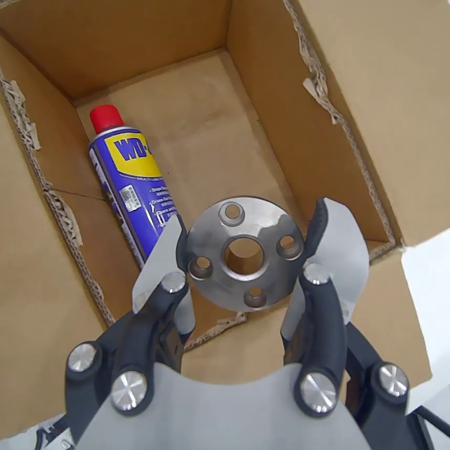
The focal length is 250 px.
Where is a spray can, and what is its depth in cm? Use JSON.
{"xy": [134, 181], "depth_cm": 26.2}
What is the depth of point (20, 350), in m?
0.159
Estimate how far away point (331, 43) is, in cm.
19.4
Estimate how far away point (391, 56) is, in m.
0.196
